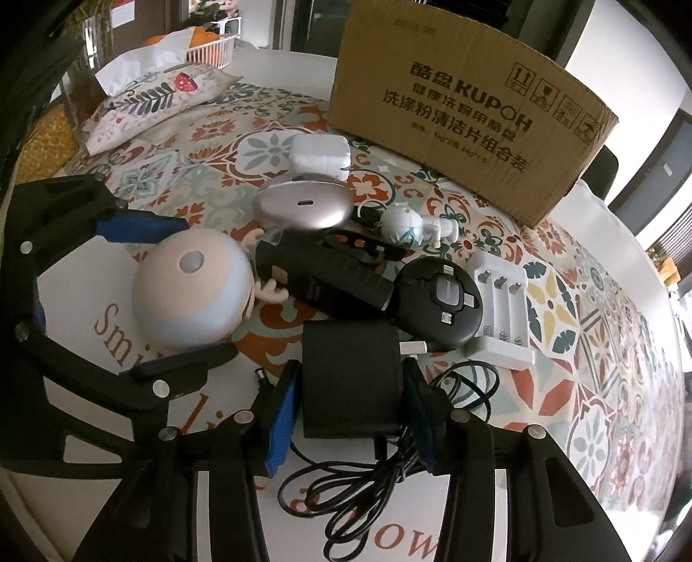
further back: the point at column 380, row 526 or the point at column 334, row 108: the point at column 334, row 108
camera range to the point at column 442, row 513: 4.0 inches
estimated 3D distance, the point at column 380, row 526 to the point at column 534, row 347: 6.0 inches
the point at column 534, row 347 distance from viewpoint: 6.2 inches
larger camera distance the point at column 465, row 237 or the point at column 268, row 297: the point at column 465, row 237
Euclidean the point at column 465, row 237–the point at column 253, row 183: 6.7 inches
distance from camera to the point at column 253, row 183: 7.3 inches
